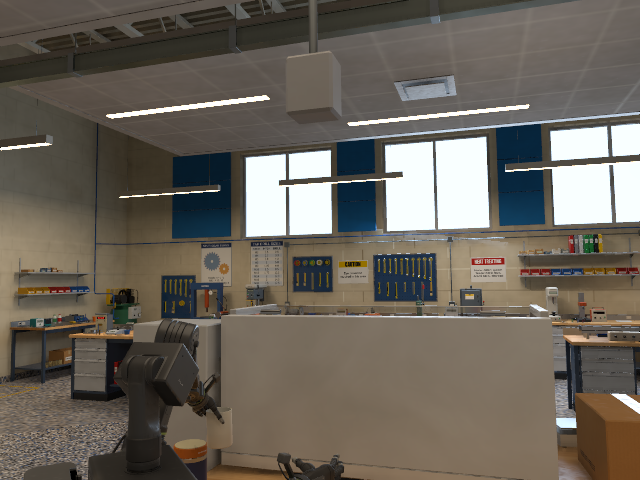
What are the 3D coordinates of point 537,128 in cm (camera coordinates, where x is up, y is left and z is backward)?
(198.0, -386.2, -939.2)

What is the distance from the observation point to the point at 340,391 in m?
1.837

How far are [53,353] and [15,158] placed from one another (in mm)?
3433

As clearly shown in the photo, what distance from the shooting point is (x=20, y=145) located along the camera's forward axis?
6413 millimetres

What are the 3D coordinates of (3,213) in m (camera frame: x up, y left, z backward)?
(0.442, 5.281, -8.826)

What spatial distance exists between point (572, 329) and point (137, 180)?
9.279 metres

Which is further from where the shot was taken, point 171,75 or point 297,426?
point 171,75

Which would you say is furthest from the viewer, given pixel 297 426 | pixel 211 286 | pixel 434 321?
pixel 211 286

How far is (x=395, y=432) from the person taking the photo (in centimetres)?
177.3

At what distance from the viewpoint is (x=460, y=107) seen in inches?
248.29

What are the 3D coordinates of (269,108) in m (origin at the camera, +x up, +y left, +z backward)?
(1.556, 0.597, -6.257)

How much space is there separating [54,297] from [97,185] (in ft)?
8.284

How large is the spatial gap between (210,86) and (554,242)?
21.726 ft

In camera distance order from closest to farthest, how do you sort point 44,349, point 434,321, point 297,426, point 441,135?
point 434,321 < point 297,426 < point 44,349 < point 441,135

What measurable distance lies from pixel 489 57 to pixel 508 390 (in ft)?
13.072

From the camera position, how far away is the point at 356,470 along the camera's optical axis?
1.803 m

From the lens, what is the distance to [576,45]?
4.651m

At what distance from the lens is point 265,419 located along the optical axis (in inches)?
75.27

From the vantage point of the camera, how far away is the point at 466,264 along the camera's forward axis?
9.642 meters

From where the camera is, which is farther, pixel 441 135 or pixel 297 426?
pixel 441 135

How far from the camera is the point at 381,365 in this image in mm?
1802

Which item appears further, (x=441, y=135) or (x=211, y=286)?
(x=211, y=286)

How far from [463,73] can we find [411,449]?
4365mm
